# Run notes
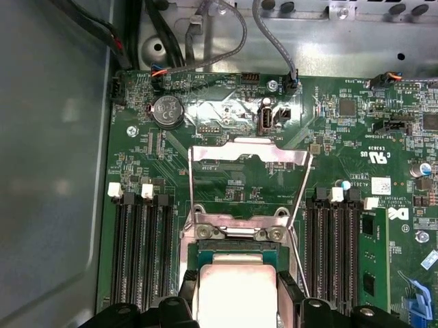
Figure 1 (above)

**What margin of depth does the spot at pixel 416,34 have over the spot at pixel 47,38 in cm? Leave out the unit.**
8.4

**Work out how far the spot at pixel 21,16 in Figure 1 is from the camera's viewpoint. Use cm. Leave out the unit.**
10.5

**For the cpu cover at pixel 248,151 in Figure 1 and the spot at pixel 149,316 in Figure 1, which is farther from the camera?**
cpu cover at pixel 248,151 in Figure 1

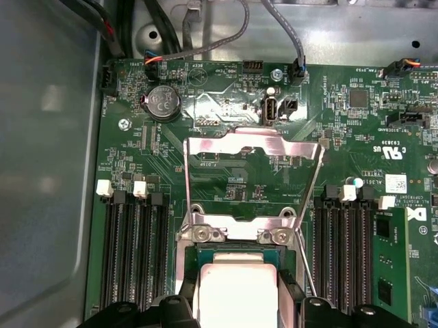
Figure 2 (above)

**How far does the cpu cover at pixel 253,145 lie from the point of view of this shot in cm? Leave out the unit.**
11.8

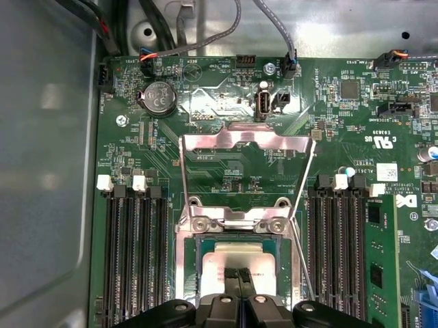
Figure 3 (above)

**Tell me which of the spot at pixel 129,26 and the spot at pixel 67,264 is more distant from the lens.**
spot at pixel 129,26

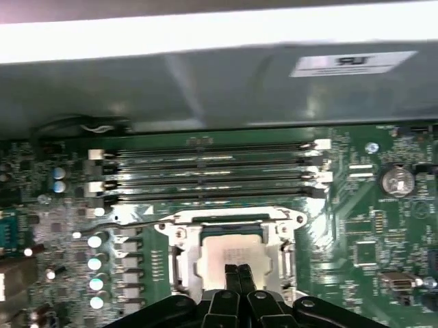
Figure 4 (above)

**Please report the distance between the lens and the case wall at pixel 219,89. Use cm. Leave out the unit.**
10.1

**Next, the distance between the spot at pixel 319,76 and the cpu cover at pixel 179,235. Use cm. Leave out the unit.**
13.3

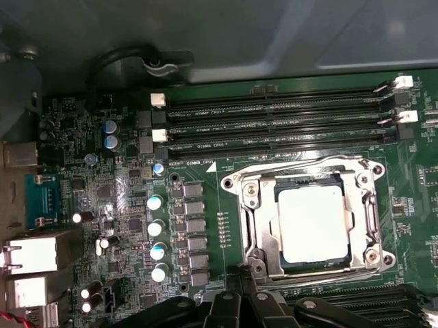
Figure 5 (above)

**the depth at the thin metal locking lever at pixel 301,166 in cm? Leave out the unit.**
16.5

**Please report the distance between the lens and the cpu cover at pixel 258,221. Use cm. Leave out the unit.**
15.9

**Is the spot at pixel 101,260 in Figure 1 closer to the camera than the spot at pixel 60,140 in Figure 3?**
no

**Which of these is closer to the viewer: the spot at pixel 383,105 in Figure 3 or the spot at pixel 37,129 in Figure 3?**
spot at pixel 37,129 in Figure 3

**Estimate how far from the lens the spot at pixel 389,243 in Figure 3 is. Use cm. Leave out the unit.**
14.0

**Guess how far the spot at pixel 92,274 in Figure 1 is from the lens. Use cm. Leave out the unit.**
17.1

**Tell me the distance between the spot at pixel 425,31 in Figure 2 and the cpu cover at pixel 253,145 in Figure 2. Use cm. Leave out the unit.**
17.1

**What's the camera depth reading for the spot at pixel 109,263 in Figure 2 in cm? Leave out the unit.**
15.9

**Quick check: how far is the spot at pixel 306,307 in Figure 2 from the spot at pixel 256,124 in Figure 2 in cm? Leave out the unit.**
10.6

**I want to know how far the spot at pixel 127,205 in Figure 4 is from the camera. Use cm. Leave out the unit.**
18.7

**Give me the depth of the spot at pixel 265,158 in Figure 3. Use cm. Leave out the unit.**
17.1

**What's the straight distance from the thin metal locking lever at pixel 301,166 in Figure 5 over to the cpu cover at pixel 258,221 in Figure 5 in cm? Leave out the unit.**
4.3

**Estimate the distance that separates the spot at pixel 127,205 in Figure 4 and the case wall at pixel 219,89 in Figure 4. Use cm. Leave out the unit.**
12.0

